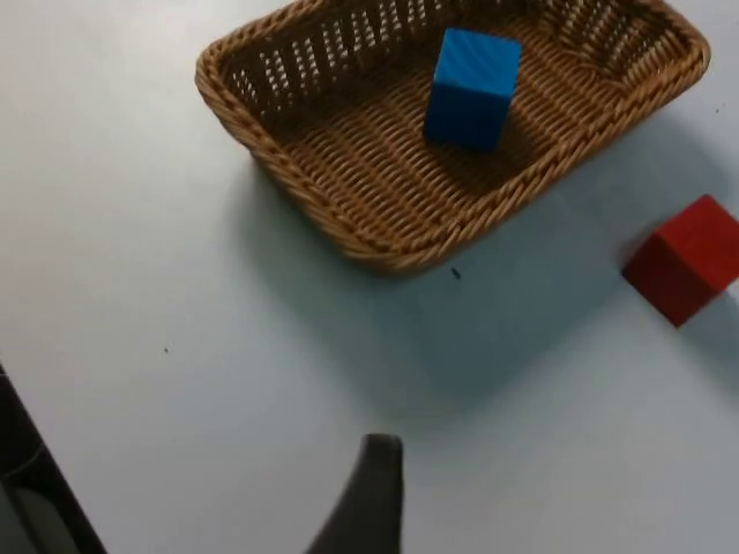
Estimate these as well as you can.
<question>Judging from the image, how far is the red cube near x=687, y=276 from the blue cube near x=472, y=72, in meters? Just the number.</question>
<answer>0.176</answer>
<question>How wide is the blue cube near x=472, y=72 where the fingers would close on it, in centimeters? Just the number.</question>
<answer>4.9</answer>
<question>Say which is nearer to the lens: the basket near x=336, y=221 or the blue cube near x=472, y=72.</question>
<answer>basket</answer>
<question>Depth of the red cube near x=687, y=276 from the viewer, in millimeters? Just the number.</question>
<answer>406</answer>
